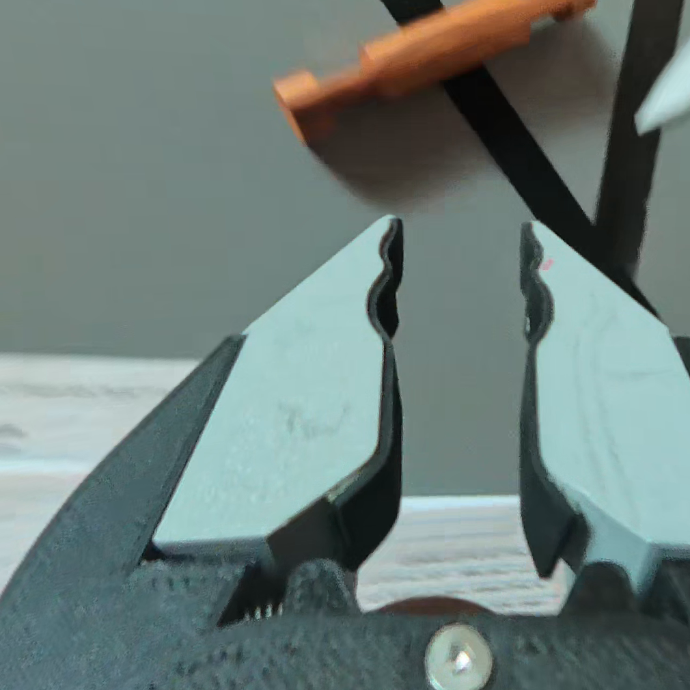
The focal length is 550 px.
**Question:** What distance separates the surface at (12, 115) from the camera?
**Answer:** 177 millimeters.

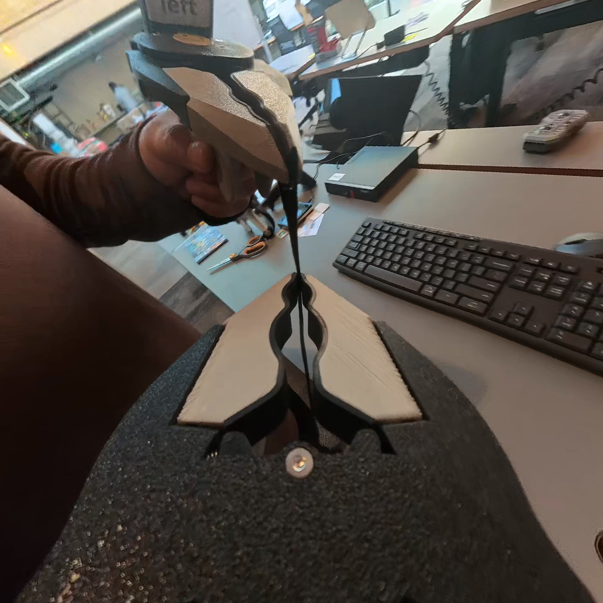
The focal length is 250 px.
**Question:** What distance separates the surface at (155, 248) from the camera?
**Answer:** 3099 millimeters.

